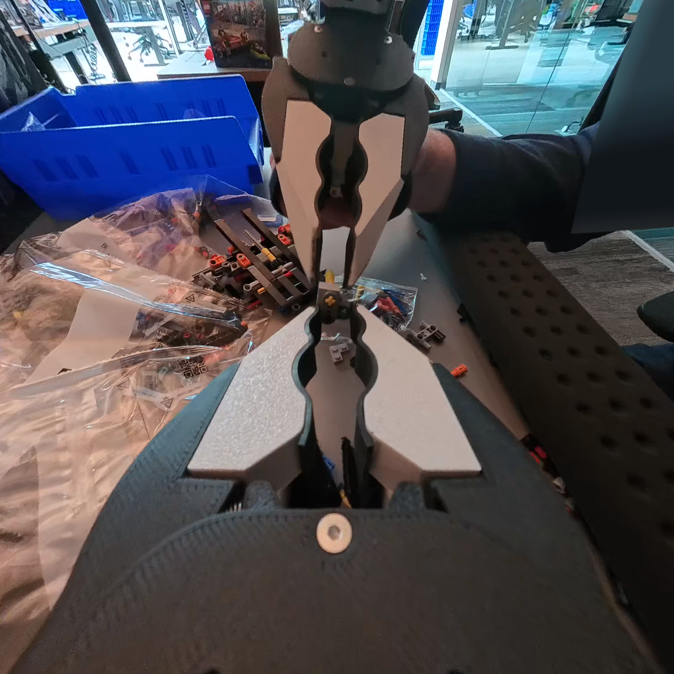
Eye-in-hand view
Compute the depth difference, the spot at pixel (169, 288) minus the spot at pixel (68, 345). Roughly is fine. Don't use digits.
Four centimetres
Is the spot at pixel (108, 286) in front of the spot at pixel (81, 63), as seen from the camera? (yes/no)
Yes
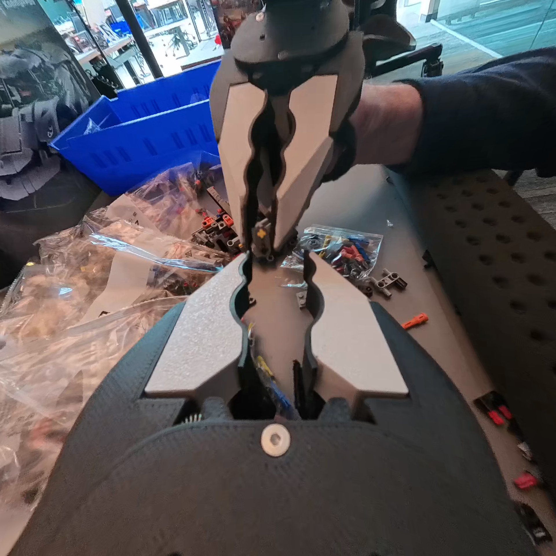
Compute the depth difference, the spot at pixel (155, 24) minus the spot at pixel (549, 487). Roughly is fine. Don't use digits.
Three hundred sixty-five centimetres
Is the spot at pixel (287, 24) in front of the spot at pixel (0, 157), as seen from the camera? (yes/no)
Yes
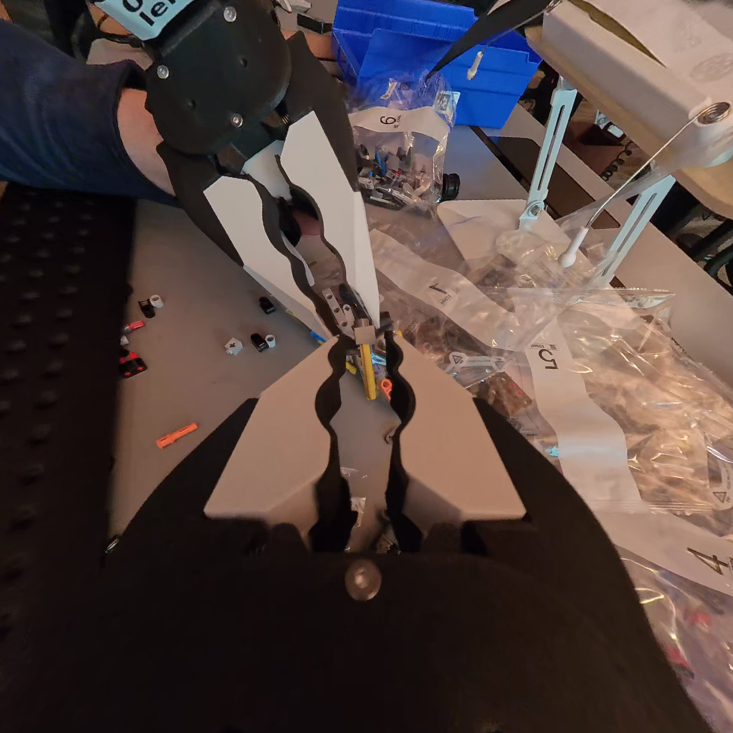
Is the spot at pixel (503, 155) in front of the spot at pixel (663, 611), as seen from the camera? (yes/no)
No
